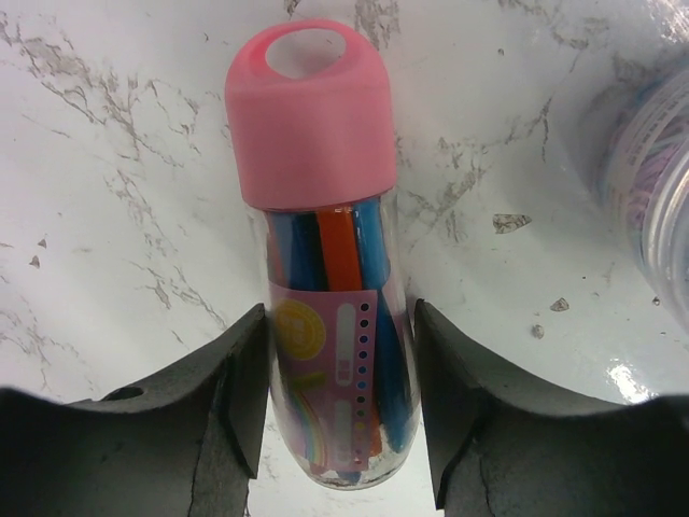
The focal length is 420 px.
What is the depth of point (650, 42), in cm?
10.3
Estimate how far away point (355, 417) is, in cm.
12.2
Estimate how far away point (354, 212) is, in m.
0.106
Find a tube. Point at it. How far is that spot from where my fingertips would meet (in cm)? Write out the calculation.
Where the fingertips would meet: at (345, 313), depth ≈ 14.9 cm
Tube: at (312, 119), depth ≈ 9.6 cm
Ahead = object depth − fingertip depth = 9.6 − 14.9 = -5.3 cm
Right of the fingertips ≈ -0.7 cm
Down from the fingertips ≈ -5.1 cm
Distance = √(ahead² + right² + down²) = √((-5.3)² + (-0.7)² + (-5.1)²) = 7.4 cm
